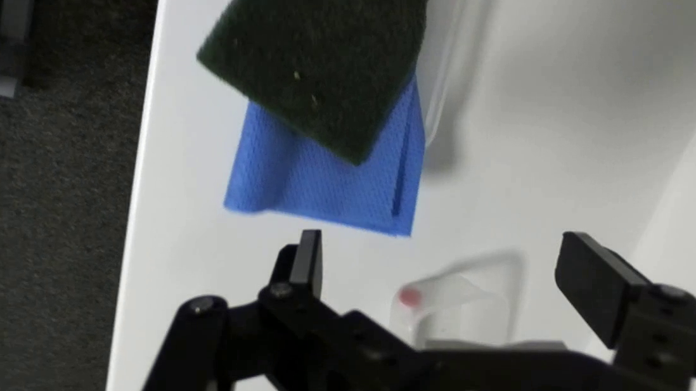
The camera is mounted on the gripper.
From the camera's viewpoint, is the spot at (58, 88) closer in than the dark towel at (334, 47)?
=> No.
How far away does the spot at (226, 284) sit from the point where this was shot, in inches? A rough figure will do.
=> 14 inches from the camera.
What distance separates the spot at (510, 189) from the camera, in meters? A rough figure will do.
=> Approximately 0.43 meters.
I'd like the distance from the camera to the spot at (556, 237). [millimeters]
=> I'd say 481 millimeters.
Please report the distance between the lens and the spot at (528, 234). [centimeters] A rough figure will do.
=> Approximately 46 centimeters.
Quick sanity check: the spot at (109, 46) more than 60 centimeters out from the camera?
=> Yes.
